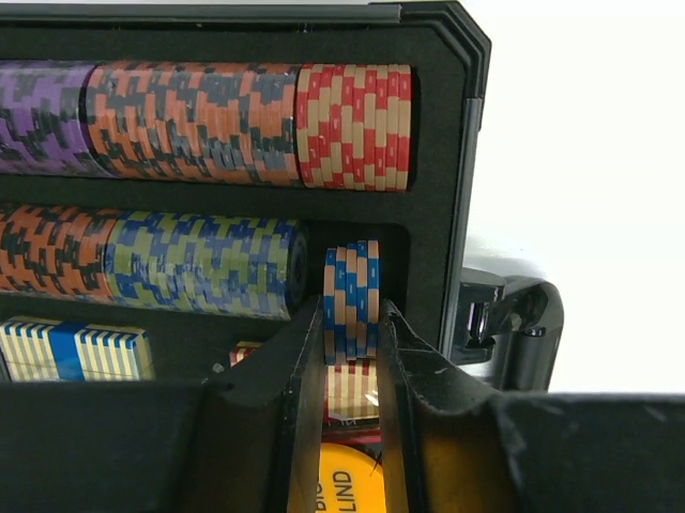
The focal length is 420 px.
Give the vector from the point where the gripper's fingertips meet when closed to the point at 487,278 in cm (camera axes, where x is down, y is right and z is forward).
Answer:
(-1.1, 5.2, 1.0)

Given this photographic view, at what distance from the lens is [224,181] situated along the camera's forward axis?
14.2 centimetres

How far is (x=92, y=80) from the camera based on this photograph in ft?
0.425

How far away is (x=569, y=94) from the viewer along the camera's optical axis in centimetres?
16.8

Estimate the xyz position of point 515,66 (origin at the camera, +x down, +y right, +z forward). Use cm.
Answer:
(-7.7, 6.7, 16.7)

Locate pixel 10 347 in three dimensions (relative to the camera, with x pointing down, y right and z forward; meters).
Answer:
(0.039, -0.146, 0.179)

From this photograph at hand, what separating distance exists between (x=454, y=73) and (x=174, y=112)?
0.086 m

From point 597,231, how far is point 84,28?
0.216 m

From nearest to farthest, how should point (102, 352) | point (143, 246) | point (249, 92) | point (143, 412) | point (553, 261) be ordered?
point (143, 412) → point (249, 92) → point (143, 246) → point (102, 352) → point (553, 261)

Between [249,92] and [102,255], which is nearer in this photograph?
[249,92]

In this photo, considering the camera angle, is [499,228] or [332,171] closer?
[332,171]

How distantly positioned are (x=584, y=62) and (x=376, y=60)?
94 millimetres

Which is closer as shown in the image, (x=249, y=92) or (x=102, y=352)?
(x=249, y=92)

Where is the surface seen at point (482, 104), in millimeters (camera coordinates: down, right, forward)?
(-48, 42, 129)

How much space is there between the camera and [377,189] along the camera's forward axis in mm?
137

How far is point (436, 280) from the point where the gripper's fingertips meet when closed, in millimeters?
32

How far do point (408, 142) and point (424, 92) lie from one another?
0.071 feet

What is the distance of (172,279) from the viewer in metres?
0.145

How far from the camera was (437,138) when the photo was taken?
0.134 metres

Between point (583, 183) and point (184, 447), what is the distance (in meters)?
0.193

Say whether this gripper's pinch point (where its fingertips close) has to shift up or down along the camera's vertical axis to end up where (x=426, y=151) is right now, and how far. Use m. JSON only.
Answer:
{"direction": "up", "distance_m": 0.054}

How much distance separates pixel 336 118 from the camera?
0.121m

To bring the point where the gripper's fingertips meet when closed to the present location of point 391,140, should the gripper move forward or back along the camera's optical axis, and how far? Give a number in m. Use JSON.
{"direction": "back", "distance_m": 0.029}

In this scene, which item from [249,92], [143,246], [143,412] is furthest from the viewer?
[143,246]

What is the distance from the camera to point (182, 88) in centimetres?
12.5

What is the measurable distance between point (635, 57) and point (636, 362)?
5.57 inches

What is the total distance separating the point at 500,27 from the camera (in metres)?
0.163
